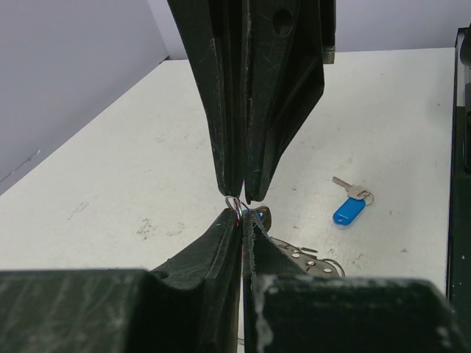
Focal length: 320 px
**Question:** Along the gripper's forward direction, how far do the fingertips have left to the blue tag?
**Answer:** 5.1 inches

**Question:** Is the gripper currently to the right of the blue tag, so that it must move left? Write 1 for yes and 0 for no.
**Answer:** 0

